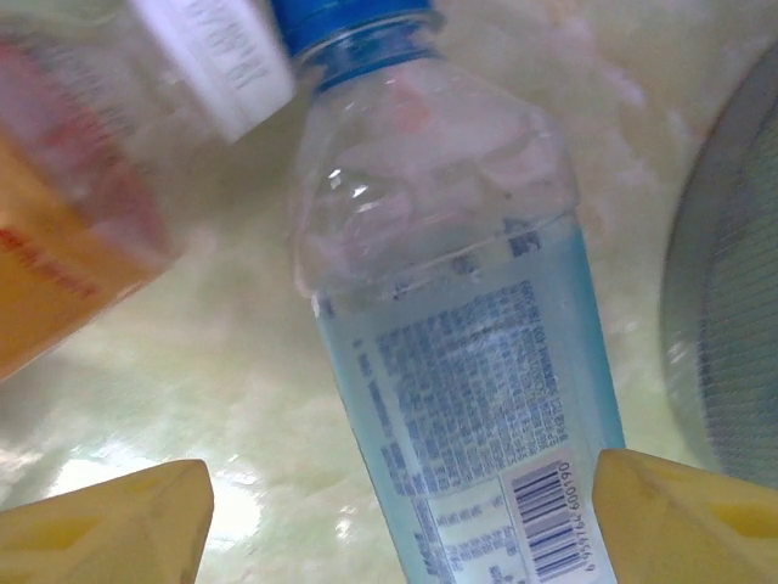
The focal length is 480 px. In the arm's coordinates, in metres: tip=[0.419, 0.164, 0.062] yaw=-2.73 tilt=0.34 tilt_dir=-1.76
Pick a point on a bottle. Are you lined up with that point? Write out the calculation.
Bottle: pixel (468, 353)
Going straight down, the gripper lands at: (401, 478)
Offset right in the picture ≈ 0.011 m
Offset up in the picture ≈ 0.026 m
Picture right, in the arm's axes = (cos(yaw), sin(yaw)) = (cos(-2.73), sin(-2.73)) = (-0.916, -0.400)
Picture up, in the arm's axes = (-sin(yaw), cos(yaw)) = (0.400, -0.916)
Move = offset right × picture right + offset up × picture up = 0.011 × (-0.916, -0.400) + 0.026 × (0.400, -0.916) = (0.000, -0.028) m
Goal = tip + move = (0.419, 0.164) + (0.000, -0.028) = (0.419, 0.136) m
Length of the move = √(0.000² + (-0.028)²) = 0.028 m
Lined up (within 0.02 m)? 0.028 ≥ 0.02, so no
